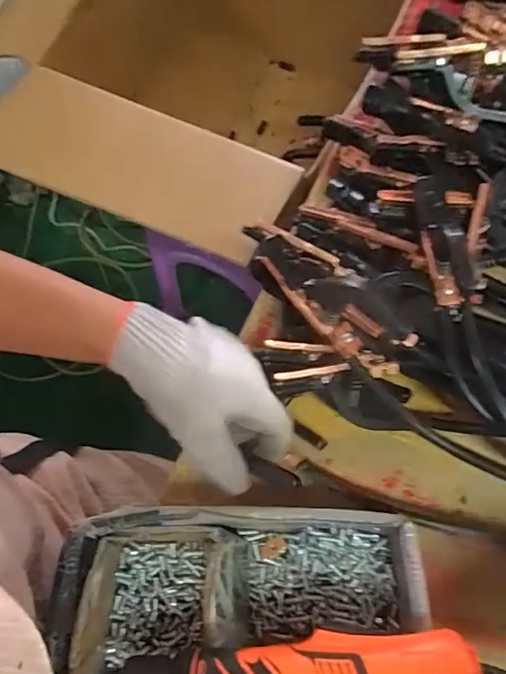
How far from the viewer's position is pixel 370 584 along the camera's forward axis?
37.0 cm

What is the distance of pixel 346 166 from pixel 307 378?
0.760 feet

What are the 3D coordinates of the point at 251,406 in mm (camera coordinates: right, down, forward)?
(0, 46, 335)

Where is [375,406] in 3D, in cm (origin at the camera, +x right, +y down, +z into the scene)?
(9.2, 5.3, 37.8)

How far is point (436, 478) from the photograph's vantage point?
418mm

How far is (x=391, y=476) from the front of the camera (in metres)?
0.421

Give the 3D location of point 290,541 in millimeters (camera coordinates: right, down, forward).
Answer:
(31, 165, 397)

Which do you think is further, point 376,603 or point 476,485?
point 476,485

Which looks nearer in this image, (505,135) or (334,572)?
(334,572)

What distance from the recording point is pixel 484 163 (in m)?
0.471

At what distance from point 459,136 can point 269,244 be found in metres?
0.208

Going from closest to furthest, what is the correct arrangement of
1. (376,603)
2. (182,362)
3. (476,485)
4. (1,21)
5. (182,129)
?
(182,362), (376,603), (476,485), (182,129), (1,21)

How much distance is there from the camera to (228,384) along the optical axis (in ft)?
1.083

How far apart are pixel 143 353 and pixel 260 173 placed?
421mm

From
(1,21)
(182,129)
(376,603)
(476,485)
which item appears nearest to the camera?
(376,603)

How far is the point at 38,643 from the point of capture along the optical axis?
0.251 meters

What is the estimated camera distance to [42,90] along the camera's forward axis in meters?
0.784

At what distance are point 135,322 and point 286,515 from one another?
0.166 m

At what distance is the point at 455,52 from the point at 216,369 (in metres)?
0.347

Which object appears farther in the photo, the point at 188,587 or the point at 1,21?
the point at 1,21

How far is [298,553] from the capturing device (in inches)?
15.38

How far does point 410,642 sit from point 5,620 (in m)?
0.233

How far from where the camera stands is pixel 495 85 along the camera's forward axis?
483 mm
